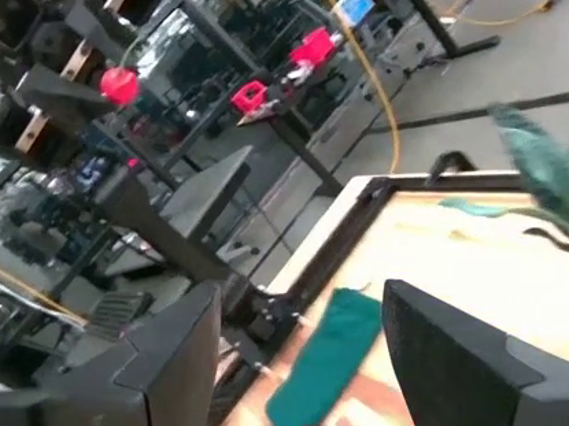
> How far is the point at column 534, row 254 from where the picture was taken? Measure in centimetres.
Around 53.3 centimetres.
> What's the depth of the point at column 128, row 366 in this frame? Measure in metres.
Around 0.063 metres.
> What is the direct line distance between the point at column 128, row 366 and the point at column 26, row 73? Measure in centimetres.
Around 34.4 centimetres.
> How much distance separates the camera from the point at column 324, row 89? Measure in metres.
Around 4.617 metres.
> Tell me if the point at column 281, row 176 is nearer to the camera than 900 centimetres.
Yes.
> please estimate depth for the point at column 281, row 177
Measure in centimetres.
Around 412.7 centimetres.
